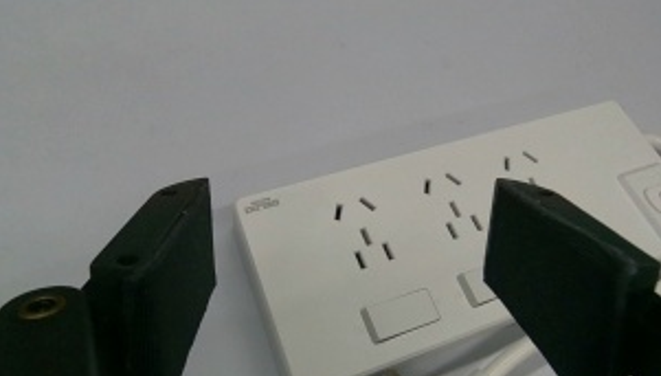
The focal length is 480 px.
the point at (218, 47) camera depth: 282 millimeters.
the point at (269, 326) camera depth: 189 millimeters.
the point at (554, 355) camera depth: 87 millimeters.
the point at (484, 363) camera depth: 206 millimeters.
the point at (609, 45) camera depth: 316 millimeters.
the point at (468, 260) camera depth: 202 millimeters.
